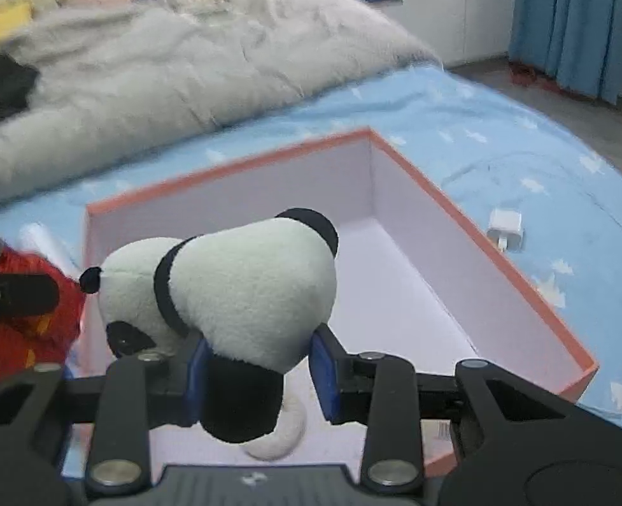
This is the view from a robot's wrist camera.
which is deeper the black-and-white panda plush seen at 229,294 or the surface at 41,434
black-and-white panda plush seen at 229,294

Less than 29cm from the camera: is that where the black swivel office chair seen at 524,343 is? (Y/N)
Black swivel office chair not found

